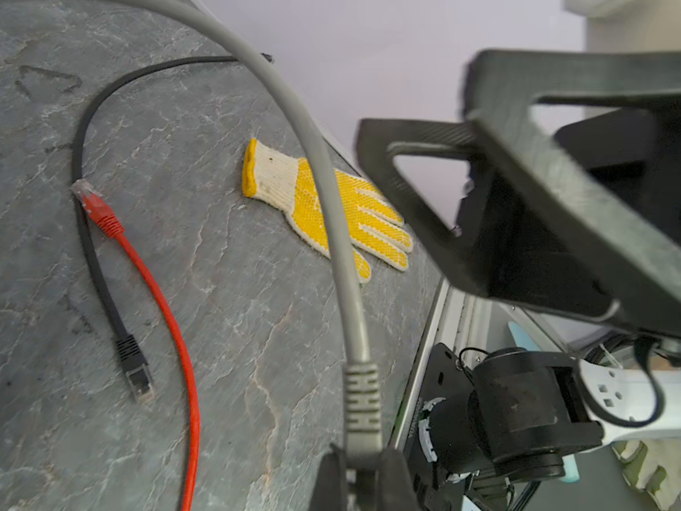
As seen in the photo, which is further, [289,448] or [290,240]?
[290,240]

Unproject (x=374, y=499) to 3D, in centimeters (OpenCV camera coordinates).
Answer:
(0.7, 4.5, 7.7)

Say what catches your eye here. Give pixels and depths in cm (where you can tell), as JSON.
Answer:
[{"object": "red cable", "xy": [177, 334]}, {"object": "plug", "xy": [361, 412], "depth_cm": 9.2}, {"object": "black cable", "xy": [102, 286]}]

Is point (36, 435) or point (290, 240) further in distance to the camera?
point (290, 240)

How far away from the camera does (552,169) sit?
0.080m

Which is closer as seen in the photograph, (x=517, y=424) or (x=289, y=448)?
(x=517, y=424)

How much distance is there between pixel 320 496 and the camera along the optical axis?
75 mm

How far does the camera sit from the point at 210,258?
336 mm

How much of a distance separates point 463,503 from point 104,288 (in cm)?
35.5

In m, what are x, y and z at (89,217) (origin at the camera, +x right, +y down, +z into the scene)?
(-0.186, -0.027, 0.295)

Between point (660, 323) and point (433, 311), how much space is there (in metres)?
0.401

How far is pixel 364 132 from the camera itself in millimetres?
132

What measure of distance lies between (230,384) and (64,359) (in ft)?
0.345

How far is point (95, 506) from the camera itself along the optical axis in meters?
0.221

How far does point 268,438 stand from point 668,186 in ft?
0.914

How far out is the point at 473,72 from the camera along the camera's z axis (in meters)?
0.079

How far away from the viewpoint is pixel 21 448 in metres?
0.216

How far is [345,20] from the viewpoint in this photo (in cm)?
50.4
